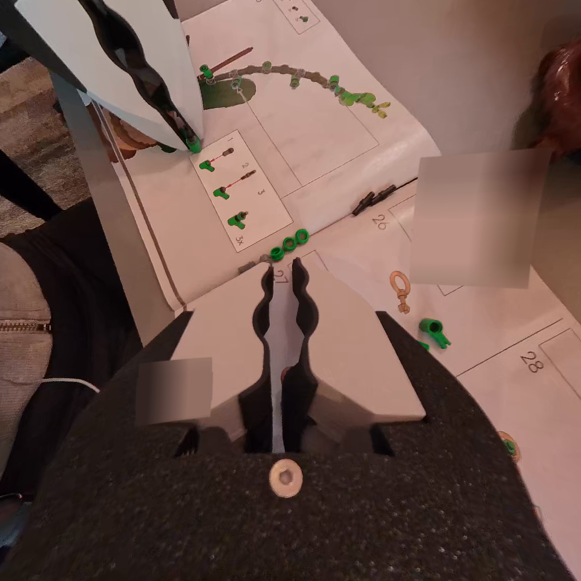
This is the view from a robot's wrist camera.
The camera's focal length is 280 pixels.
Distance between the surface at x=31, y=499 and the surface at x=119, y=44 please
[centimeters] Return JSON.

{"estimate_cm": 34.7}

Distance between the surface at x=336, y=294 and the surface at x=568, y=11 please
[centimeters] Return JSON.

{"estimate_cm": 24.3}

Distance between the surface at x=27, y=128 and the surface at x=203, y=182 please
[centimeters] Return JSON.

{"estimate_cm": 156.1}

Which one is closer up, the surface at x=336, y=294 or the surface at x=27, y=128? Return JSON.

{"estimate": "surface at x=336, y=294"}

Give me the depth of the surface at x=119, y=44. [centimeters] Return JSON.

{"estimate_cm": 16.4}

